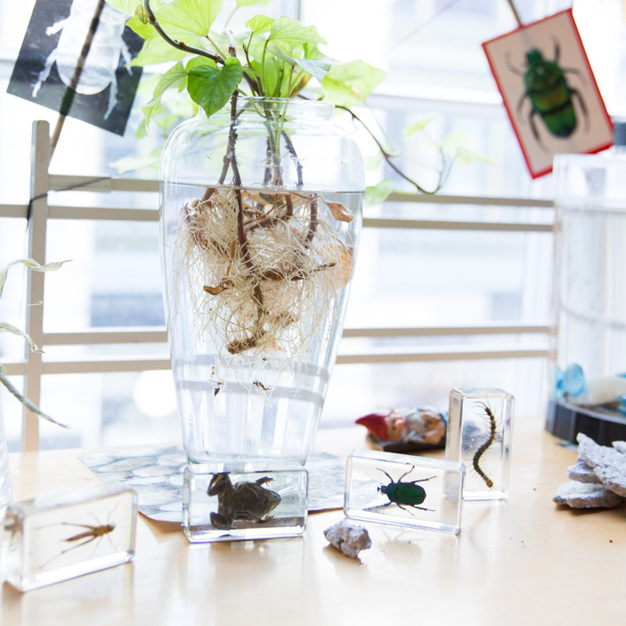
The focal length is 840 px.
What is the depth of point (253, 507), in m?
0.612
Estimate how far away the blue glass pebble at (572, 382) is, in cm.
92.4
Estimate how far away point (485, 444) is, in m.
0.734
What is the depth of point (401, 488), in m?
0.665
